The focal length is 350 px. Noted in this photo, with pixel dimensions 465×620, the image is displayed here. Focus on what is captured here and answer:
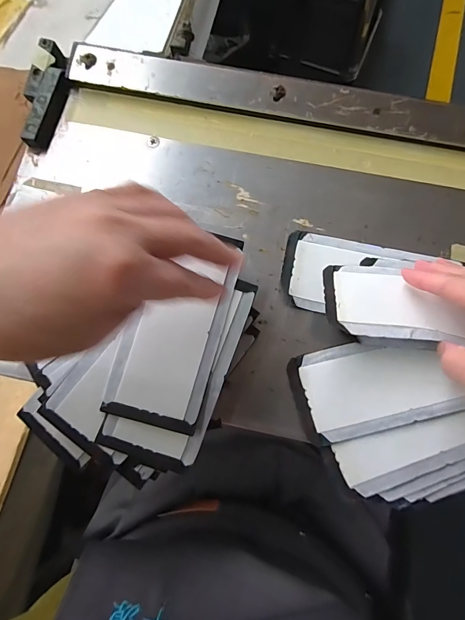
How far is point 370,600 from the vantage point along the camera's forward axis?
0.373 metres

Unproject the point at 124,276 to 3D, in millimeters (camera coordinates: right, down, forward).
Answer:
(-45, -14, 146)

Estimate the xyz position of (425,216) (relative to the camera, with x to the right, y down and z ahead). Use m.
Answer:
(0.174, -0.085, 0.318)

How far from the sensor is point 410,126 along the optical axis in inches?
12.59

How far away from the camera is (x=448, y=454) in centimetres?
26.2

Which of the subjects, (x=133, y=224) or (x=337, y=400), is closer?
(x=133, y=224)

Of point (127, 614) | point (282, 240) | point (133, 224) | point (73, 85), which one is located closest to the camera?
point (133, 224)

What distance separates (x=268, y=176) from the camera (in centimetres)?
32.6

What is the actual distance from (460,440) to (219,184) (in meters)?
0.288

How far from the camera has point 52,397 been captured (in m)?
0.255

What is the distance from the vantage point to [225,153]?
0.332 metres

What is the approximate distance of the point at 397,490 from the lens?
0.262m

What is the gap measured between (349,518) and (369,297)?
0.281 meters

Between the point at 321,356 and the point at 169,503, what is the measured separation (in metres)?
0.261

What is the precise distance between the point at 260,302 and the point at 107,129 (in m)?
0.223

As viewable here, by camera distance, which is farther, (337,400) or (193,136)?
(193,136)

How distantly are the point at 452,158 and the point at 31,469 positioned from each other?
573mm

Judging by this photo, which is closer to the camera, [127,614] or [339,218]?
[127,614]

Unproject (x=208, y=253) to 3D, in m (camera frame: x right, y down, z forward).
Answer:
(-0.013, -0.030, 0.188)

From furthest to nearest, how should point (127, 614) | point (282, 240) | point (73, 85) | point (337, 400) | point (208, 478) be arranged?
point (208, 478) → point (73, 85) → point (282, 240) → point (337, 400) → point (127, 614)

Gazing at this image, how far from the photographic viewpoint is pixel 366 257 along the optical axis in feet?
1.002

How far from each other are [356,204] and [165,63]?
22.3cm

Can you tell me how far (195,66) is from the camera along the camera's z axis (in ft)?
1.095
